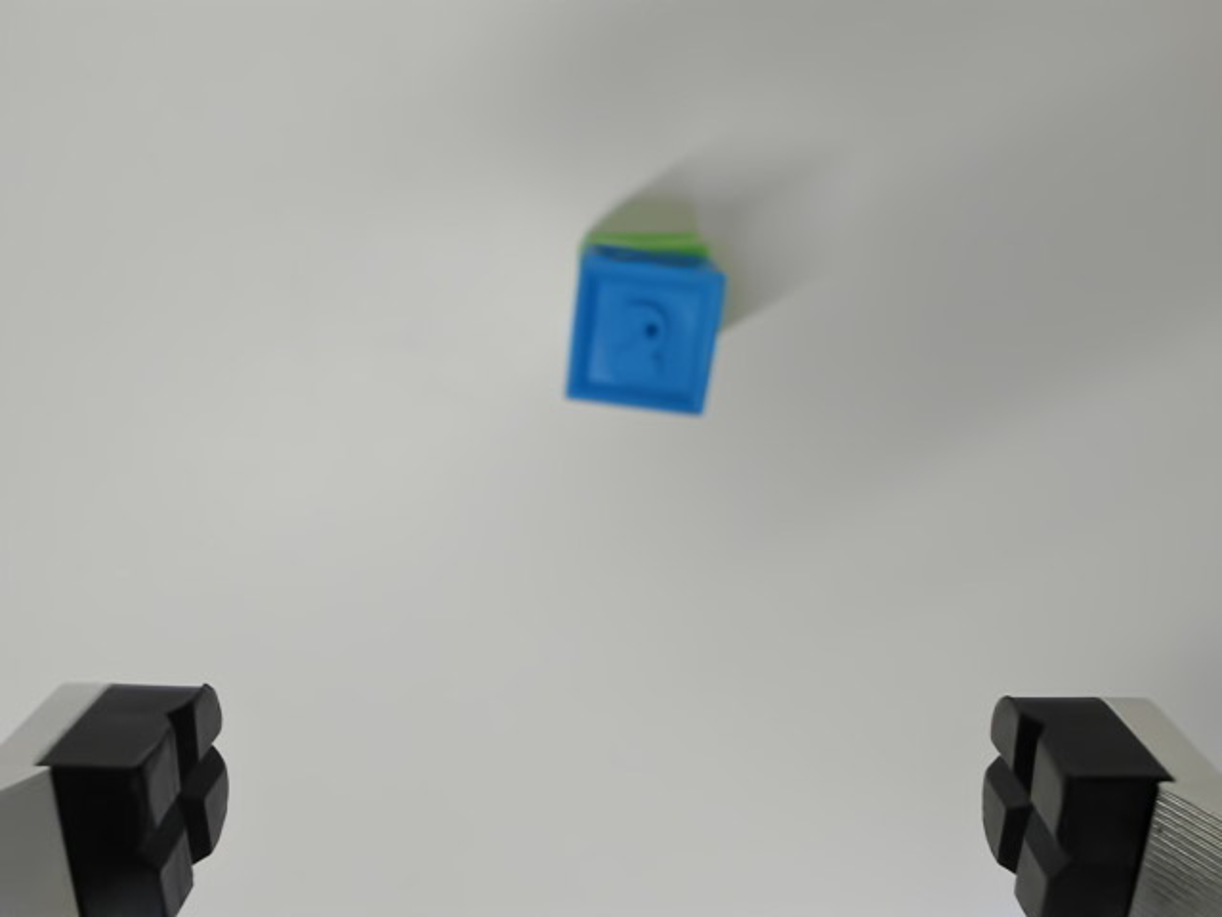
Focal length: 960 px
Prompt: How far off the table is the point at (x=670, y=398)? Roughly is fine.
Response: Its height is 10 centimeters.

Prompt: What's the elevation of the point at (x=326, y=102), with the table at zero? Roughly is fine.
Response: It's 0 centimeters up.

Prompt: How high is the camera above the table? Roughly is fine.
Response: The camera is at 46 centimeters.

